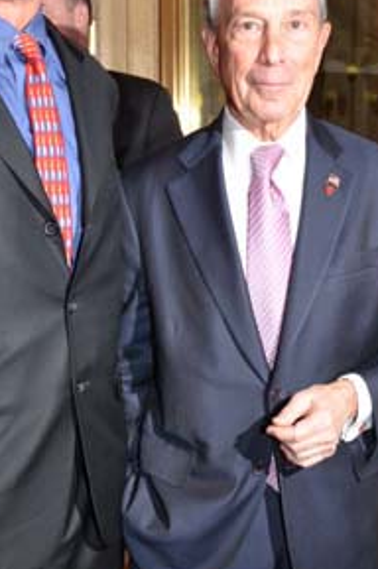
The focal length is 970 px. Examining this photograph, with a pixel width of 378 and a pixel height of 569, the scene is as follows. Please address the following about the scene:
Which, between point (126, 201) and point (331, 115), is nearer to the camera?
point (126, 201)

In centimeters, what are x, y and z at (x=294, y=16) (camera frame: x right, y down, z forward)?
(17, -43, 160)

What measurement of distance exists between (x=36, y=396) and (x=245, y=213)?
1.60ft

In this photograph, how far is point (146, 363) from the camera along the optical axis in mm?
1788

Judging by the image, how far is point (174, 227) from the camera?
169 cm

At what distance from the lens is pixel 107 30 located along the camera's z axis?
4.51 metres

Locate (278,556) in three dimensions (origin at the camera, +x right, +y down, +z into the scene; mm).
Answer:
(161, 487, 1719)

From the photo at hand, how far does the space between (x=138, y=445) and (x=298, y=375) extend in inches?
13.1

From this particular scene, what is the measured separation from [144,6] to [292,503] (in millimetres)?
3353

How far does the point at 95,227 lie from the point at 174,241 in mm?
158

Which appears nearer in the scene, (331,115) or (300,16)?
(300,16)

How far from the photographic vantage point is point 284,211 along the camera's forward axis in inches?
66.0

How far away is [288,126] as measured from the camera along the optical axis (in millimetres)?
1697

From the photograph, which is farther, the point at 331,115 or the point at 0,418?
the point at 331,115

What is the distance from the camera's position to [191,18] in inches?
170

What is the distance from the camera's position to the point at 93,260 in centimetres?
159

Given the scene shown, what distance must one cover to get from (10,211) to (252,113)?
450 mm

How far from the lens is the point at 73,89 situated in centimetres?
168

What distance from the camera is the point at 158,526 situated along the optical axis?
171 cm

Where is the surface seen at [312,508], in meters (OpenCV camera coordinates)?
(0.21, 0.39, 1.66)

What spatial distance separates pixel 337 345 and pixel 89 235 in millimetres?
460
